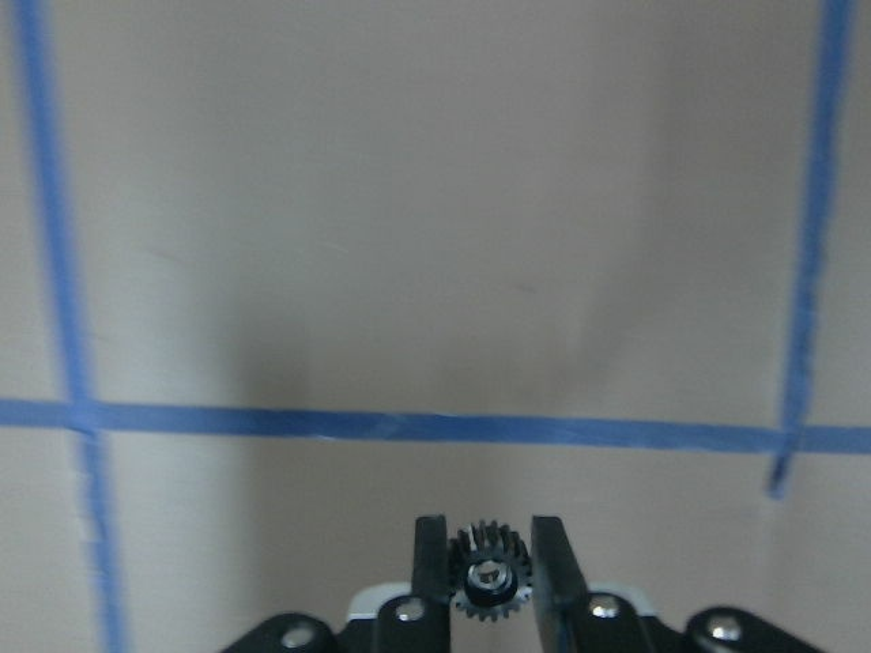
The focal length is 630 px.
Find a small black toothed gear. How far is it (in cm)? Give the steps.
Pixel: (491, 567)
Edges: (488, 524), (493, 620)
Apparent size = √((493 − 488)² + (620 − 524)²) = 96 px
Real size ≈ 2.3 cm
Depth = focal length × real size ÷ apparent size = 630 × 2.3 ÷ 96 = 15.1 cm
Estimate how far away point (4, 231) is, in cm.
19.1
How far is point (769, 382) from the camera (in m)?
0.20
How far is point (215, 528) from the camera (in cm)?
20.8
